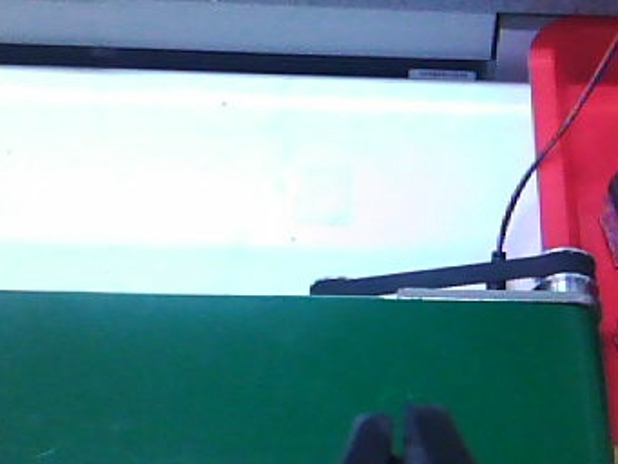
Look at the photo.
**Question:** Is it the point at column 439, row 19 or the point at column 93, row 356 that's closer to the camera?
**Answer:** The point at column 93, row 356

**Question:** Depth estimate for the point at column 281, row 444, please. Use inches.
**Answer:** 12.2 inches

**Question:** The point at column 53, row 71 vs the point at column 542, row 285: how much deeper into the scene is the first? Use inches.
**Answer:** 7.6 inches

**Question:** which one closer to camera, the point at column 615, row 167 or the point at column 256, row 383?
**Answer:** The point at column 256, row 383

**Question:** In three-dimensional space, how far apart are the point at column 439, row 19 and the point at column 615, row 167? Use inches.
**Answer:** 4.9 inches

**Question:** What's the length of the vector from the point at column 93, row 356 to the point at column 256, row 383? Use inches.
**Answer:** 2.4 inches

